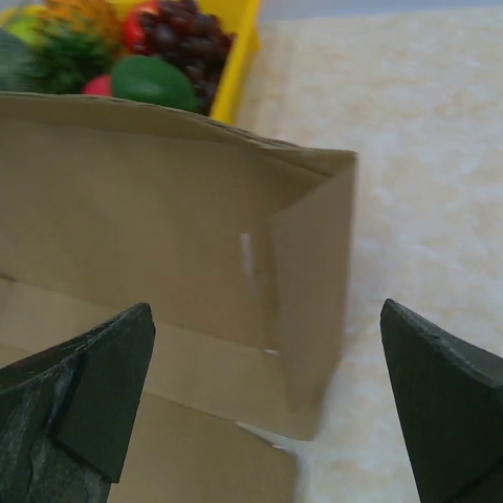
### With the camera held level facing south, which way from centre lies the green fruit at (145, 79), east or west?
east

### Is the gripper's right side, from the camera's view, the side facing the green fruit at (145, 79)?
no

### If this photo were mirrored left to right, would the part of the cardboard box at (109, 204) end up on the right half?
yes

